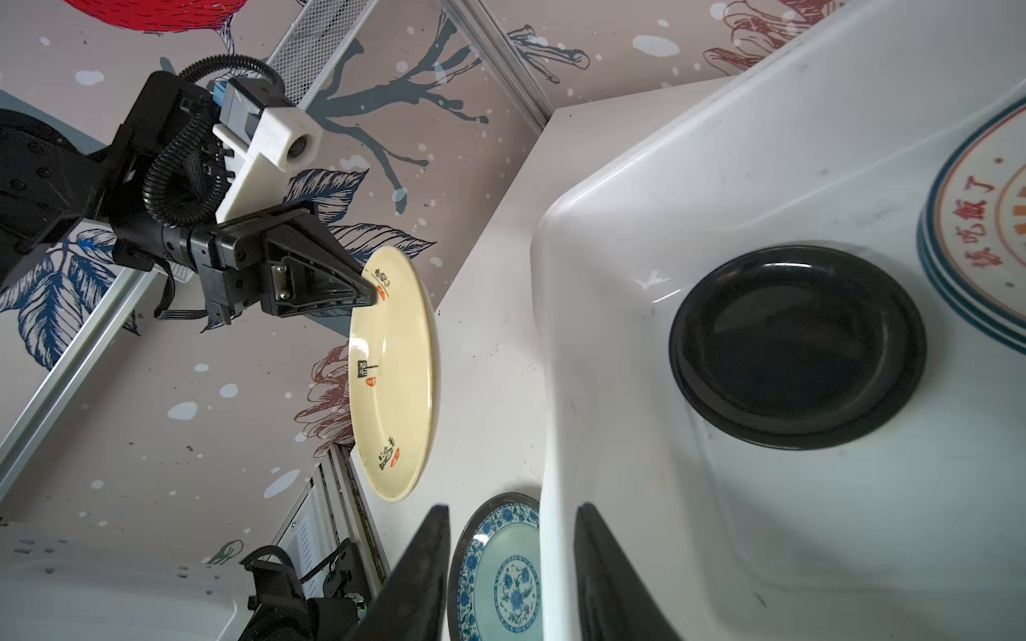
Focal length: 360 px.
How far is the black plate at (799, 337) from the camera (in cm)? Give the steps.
True span: about 14.5 cm
Opposite edges: (797, 245), (797, 448)
Span in pixels = 448 - 245 = 203 px
Depth = focal length * true span / span in pixels = 360 * 14.5 / 203 = 25.7 cm
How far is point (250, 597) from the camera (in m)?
0.343
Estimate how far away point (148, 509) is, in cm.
55.9
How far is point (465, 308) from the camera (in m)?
0.590
